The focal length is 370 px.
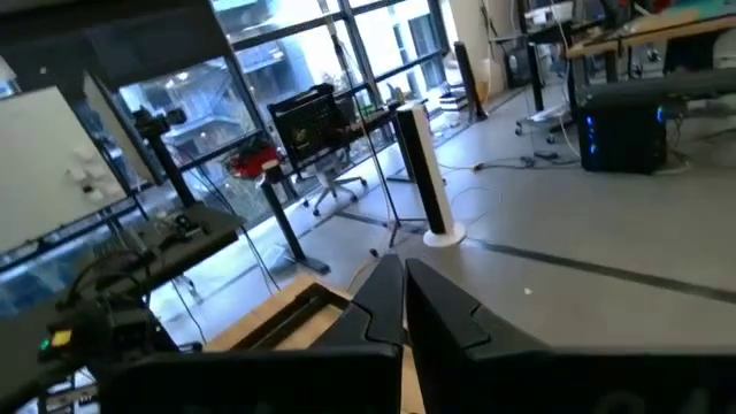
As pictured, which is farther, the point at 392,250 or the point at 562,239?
the point at 392,250

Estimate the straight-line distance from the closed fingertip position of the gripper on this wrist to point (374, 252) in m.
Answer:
2.678

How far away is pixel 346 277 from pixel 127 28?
2735 mm

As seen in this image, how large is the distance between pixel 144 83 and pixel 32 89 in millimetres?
741

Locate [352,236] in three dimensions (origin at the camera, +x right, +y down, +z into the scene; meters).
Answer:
(-0.191, 0.250, 3.151)

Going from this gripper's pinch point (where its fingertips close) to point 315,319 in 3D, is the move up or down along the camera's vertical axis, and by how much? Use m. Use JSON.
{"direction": "down", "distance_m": 0.229}

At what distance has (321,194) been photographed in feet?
12.846

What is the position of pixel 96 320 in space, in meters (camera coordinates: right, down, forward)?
(-0.394, 0.160, 0.520)

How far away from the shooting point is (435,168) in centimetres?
245.7

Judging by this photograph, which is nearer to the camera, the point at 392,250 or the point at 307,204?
the point at 392,250

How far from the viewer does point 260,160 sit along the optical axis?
2.631 m

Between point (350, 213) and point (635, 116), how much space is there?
2.365 meters

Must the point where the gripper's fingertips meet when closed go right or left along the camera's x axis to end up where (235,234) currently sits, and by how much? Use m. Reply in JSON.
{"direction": "left", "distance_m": 0.437}

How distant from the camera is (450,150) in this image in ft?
13.995

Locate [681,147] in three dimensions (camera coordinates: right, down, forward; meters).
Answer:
(2.248, -0.432, 2.706)

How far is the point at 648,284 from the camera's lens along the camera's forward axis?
172.0cm

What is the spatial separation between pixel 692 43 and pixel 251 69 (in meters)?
3.620

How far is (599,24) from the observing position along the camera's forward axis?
10.588 ft

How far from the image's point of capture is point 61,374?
0.881 meters

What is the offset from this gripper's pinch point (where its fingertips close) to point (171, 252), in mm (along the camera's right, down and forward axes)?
(-600, 114, 964)

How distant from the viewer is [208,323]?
2.568 meters

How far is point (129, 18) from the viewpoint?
9.981 feet

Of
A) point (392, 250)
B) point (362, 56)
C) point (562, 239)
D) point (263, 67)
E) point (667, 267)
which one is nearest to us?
point (667, 267)

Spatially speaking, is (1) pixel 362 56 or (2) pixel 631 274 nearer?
(2) pixel 631 274

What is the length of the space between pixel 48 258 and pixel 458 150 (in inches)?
149.78

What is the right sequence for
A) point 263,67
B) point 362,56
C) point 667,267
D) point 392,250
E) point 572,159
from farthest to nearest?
point 362,56
point 263,67
point 572,159
point 392,250
point 667,267

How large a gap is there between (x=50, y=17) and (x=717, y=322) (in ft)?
14.324
